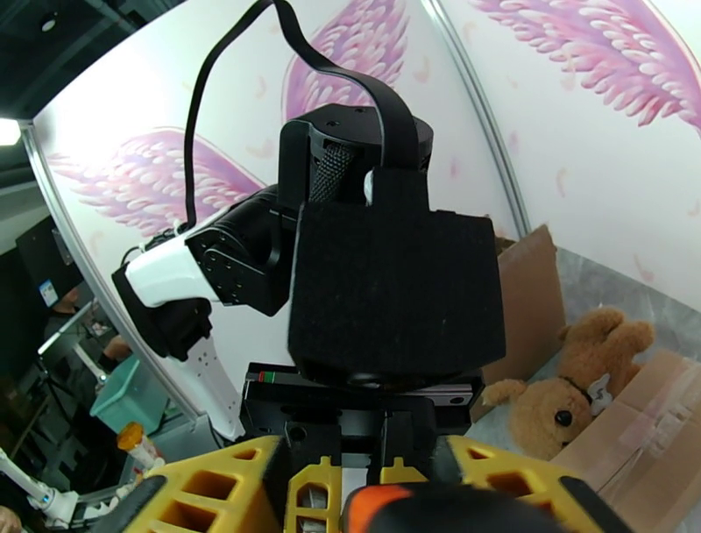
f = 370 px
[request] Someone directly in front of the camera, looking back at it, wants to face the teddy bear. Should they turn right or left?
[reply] left
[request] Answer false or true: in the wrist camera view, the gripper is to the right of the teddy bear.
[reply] false
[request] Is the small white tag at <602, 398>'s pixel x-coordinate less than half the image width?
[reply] no
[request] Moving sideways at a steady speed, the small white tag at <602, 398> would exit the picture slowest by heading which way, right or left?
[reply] left
